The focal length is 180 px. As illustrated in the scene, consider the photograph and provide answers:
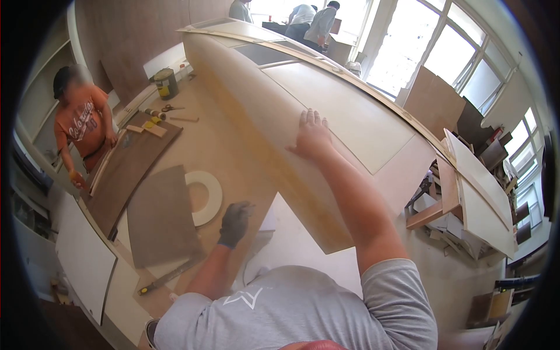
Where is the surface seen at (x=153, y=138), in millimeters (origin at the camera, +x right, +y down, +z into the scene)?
(-765, -224, 824)

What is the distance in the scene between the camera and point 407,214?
1.601 meters

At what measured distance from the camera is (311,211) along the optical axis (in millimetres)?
640

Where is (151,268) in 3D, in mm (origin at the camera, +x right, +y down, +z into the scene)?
(-568, 396, 533)

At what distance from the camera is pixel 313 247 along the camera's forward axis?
1084 millimetres

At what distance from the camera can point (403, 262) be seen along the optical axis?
20.4 centimetres

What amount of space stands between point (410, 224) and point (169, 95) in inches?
98.32

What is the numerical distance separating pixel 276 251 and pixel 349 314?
41.07 inches

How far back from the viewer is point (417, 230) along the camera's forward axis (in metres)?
1.423

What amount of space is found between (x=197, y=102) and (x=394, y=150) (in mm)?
1117

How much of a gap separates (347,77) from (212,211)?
820 mm

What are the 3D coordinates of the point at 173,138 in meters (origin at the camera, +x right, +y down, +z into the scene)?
(-0.626, -0.219, 0.861)

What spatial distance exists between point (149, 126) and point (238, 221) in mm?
882

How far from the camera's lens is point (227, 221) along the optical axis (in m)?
0.534

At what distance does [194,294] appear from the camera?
0.309 metres

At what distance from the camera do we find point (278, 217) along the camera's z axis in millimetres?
1434

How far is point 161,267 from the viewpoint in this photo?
0.550 meters

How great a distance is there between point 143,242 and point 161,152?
49.0cm
